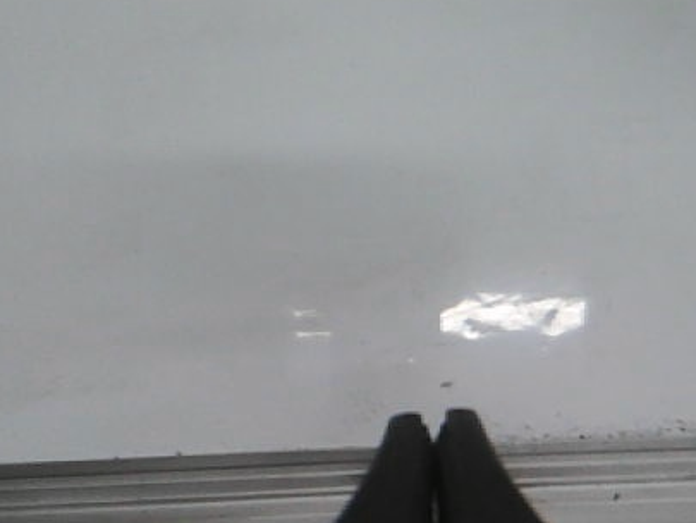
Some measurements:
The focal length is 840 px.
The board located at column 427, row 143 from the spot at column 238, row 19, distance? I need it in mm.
about 49 mm
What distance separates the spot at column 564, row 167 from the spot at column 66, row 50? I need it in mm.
about 112 mm
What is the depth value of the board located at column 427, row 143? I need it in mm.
about 183 mm
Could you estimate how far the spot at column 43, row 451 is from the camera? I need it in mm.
about 173 mm
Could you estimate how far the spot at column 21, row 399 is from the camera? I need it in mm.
about 178 mm
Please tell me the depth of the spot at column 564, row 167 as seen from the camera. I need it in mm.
about 180 mm
